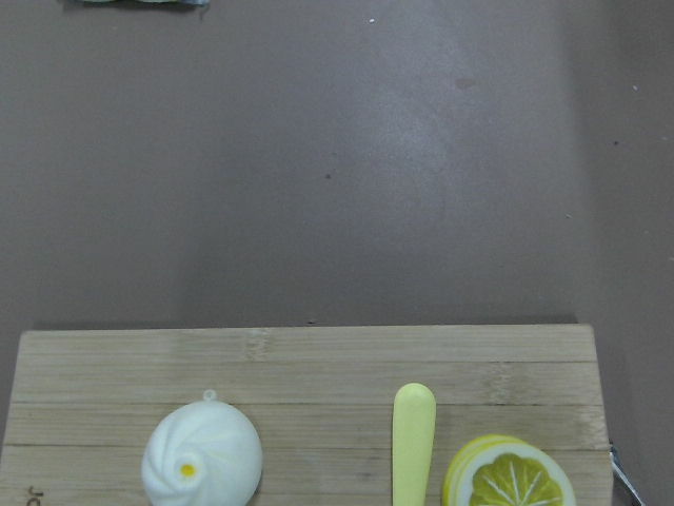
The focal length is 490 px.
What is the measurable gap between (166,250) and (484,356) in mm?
205

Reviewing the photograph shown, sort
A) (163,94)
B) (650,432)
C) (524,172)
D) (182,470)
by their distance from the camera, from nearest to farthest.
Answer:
(182,470) < (650,432) < (524,172) < (163,94)

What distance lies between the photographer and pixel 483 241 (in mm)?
300

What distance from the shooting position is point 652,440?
26.3 centimetres

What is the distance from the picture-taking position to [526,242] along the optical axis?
0.978 feet

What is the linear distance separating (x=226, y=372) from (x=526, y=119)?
0.809 ft

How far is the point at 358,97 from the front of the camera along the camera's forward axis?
1.096 feet

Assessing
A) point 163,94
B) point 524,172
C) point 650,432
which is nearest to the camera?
point 650,432

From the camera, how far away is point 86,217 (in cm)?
32.4

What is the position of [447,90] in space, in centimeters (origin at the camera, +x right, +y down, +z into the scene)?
(7.4, -10.9, 33.0)

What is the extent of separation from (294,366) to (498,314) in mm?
123

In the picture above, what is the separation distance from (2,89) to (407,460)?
37.7 centimetres

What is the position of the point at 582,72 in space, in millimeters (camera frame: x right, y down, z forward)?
(164, -120, 327)

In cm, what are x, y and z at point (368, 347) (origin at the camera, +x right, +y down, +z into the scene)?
(1.7, 5.4, 27.2)

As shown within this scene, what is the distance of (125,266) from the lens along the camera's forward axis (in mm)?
313

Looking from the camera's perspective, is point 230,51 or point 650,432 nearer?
point 650,432

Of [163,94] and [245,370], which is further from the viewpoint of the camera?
[163,94]

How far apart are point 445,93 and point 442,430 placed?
215mm

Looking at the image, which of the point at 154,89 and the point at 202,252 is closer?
the point at 202,252

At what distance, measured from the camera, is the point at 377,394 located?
0.27 m

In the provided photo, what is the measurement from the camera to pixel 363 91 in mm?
335

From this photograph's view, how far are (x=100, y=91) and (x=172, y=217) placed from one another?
0.12m

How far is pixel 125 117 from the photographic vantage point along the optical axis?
343mm
